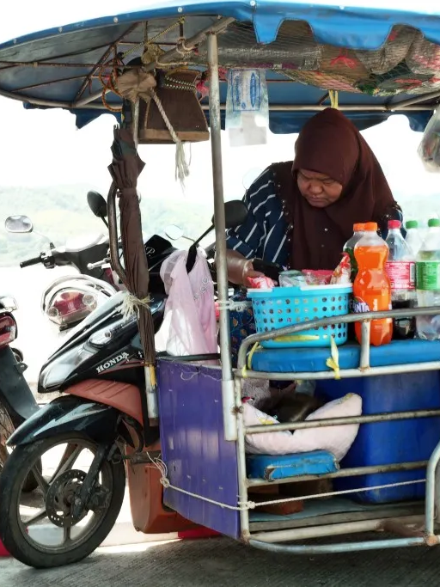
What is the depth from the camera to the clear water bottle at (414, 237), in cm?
336.7
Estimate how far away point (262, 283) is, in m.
3.170
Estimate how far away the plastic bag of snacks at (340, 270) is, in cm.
316.0
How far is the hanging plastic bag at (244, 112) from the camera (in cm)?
330.5
